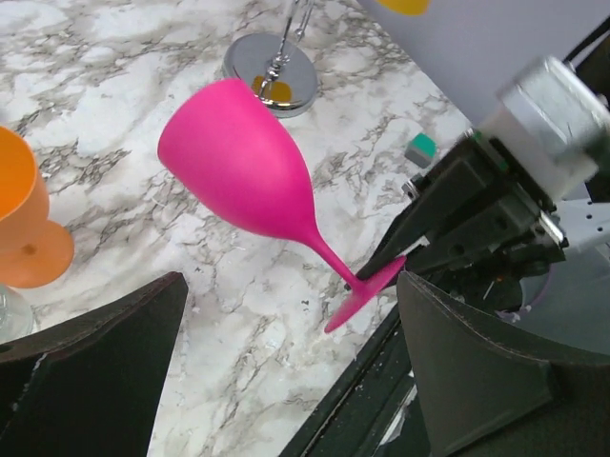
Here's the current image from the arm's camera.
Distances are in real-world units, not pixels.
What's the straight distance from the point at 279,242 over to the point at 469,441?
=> 41.1 cm
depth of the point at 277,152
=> 23.8 cm
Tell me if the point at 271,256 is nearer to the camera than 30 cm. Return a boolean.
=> false
